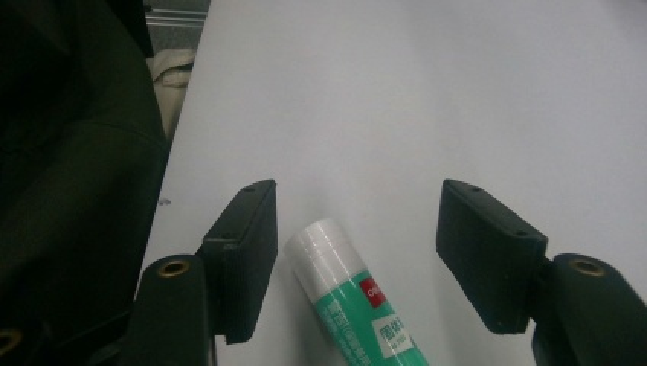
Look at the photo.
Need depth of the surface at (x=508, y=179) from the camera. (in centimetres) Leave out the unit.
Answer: 18.3
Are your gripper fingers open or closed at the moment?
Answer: My gripper fingers are open.
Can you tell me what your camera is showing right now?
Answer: A green glue stick with a white cap lies on a white surface between two black gripper fingers, with dark fabric along the left side.
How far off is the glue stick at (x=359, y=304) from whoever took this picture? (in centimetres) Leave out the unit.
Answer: 12.1
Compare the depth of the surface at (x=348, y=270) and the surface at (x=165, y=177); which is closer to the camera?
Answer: surface at (x=348, y=270)
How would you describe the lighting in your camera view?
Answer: Rather dim and greyish.
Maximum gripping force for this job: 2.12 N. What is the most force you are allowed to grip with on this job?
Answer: I may grip with at most 2.12 N.
